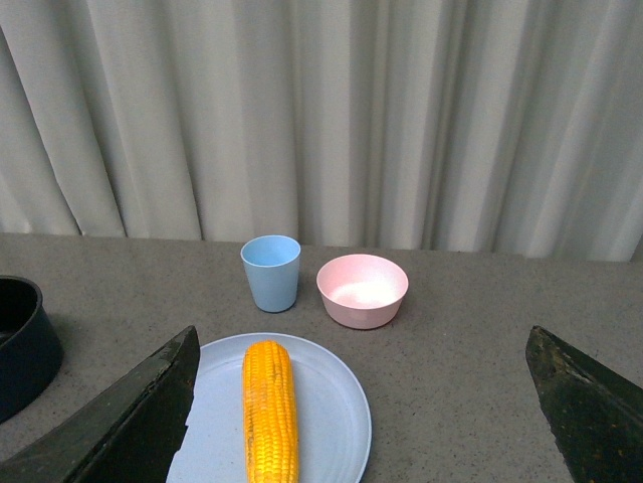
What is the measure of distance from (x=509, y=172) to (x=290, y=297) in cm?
40.5

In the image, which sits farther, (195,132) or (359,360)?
(195,132)

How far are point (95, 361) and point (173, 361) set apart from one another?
46.5 cm

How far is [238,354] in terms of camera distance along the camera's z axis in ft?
1.474

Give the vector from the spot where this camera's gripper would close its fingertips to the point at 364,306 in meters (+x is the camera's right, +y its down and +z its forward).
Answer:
(0.049, 0.059, 0.442)

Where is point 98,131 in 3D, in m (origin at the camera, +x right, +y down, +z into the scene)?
(-0.359, -0.185, 0.638)

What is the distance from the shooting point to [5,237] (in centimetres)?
72.6

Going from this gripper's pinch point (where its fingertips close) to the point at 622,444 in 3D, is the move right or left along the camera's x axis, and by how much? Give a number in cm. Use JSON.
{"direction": "right", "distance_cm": 4.6}

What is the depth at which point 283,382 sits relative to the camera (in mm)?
376

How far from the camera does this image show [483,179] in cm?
61.7

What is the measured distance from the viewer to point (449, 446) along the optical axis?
14.55 inches

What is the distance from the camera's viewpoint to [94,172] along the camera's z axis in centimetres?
65.3

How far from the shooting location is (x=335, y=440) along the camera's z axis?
36.6 centimetres

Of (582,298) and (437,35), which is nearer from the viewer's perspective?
(437,35)

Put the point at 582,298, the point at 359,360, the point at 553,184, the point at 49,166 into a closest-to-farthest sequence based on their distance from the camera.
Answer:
1. the point at 359,360
2. the point at 582,298
3. the point at 553,184
4. the point at 49,166

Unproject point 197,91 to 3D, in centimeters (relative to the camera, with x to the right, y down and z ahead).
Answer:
(-18.5, -23.0, 59.0)

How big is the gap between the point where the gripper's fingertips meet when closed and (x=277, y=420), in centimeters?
27.2

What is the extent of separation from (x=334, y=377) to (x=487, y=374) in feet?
0.564

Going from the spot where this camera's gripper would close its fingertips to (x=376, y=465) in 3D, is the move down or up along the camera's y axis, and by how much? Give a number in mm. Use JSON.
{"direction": "down", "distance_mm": 173}

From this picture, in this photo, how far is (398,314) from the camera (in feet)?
1.740

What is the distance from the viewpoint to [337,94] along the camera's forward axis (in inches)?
22.39

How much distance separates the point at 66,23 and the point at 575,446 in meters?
0.719

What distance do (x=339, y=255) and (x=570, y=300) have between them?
0.344 metres

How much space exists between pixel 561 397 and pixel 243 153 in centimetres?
58.6

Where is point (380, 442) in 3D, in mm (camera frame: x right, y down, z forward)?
(55, 184, 375)

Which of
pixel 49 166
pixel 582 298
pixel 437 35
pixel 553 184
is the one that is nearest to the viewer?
pixel 437 35

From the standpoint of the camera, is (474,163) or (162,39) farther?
(474,163)
